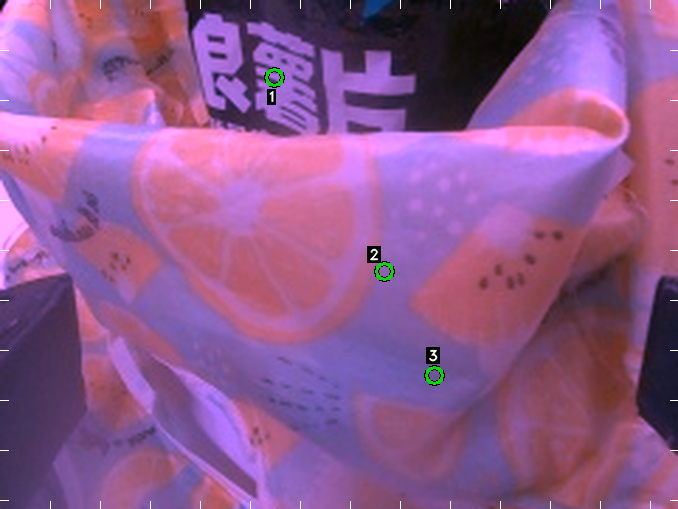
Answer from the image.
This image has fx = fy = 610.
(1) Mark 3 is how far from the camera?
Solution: 9.3 cm
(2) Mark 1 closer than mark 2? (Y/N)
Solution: N
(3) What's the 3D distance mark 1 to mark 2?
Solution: 5.3 cm
